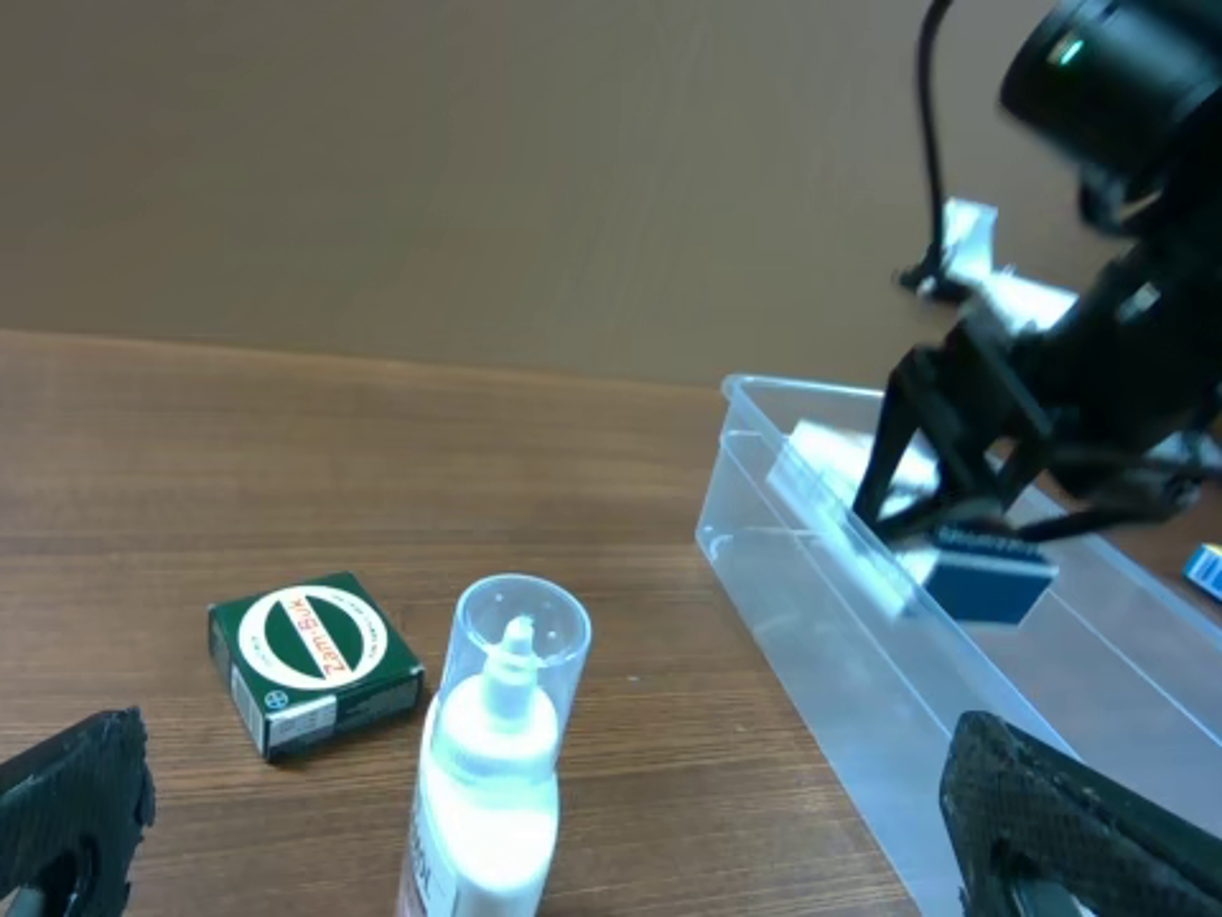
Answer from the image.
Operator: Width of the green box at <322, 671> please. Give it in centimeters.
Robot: 6.3
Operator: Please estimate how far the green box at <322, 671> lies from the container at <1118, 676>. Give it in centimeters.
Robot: 33.9
